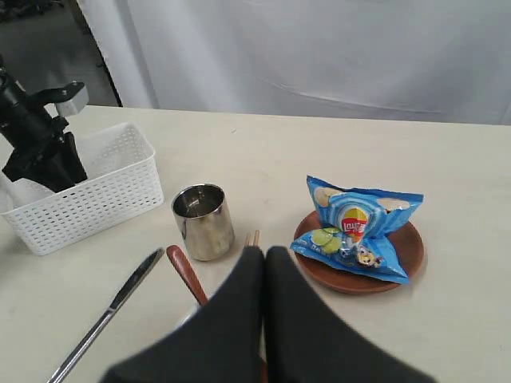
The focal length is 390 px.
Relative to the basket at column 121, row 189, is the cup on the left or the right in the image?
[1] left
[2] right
[2] right
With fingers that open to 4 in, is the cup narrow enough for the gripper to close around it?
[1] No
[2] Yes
[2] Yes
